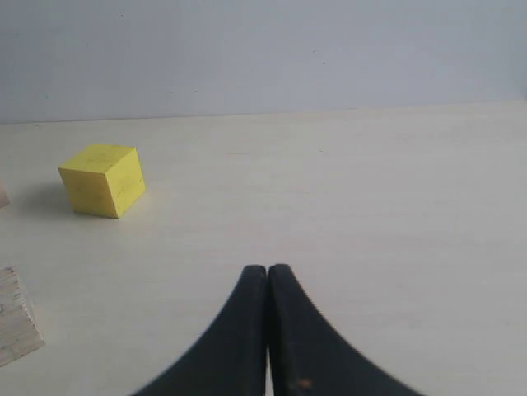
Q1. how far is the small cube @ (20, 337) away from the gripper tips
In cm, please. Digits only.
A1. 27.8

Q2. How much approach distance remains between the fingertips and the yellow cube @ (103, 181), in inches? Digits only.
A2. 12.3

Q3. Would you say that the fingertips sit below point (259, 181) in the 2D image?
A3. yes

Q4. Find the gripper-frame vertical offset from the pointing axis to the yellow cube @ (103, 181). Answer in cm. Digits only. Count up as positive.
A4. -7.9

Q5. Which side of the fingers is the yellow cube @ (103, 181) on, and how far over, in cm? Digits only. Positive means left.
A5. 16.9

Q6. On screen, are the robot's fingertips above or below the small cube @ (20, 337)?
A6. above

